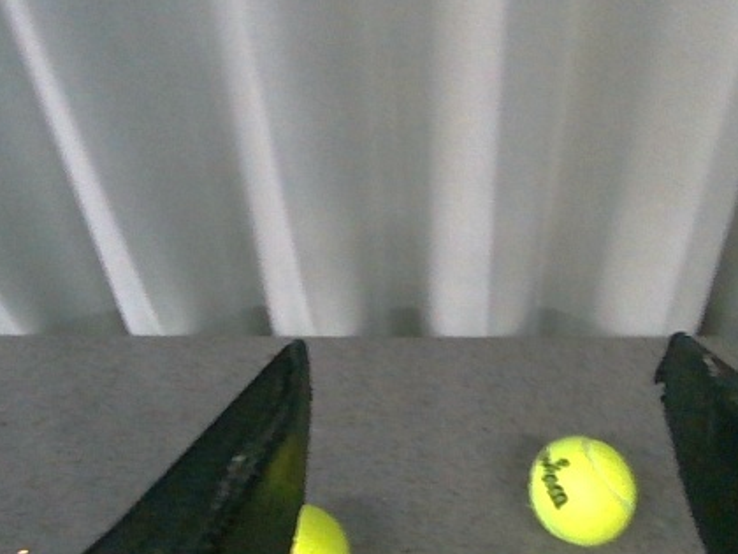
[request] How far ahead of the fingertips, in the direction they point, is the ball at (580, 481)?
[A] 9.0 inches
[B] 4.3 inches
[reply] [A]
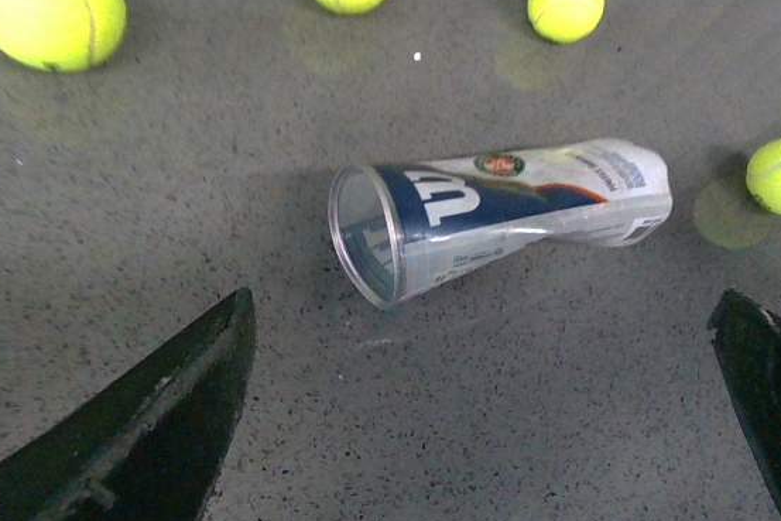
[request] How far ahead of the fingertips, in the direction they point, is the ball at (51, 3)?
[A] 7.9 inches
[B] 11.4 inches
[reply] [A]
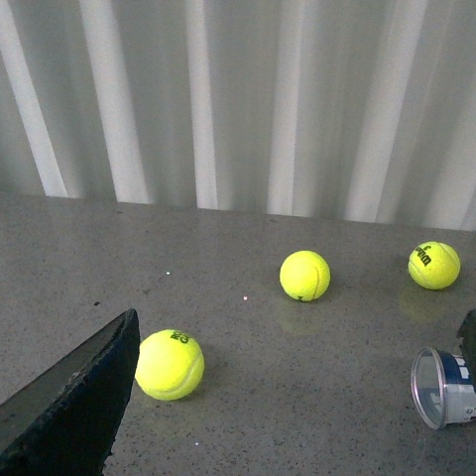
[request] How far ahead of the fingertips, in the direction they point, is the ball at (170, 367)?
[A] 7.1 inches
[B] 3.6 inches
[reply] [A]
